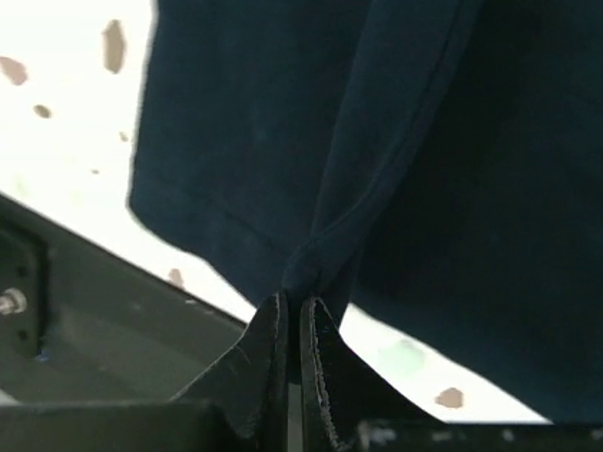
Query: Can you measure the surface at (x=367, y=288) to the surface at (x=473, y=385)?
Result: 5.1 cm.
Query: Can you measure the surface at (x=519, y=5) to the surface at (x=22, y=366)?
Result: 30.1 cm.
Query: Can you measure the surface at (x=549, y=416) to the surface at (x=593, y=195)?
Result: 13.8 cm.
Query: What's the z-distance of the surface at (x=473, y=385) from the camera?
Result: 19.3 cm.
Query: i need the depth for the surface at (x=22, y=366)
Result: 31.1 cm.
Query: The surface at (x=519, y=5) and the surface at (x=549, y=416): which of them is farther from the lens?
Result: The surface at (x=519, y=5).
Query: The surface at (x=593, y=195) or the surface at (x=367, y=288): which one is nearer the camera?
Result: The surface at (x=593, y=195).
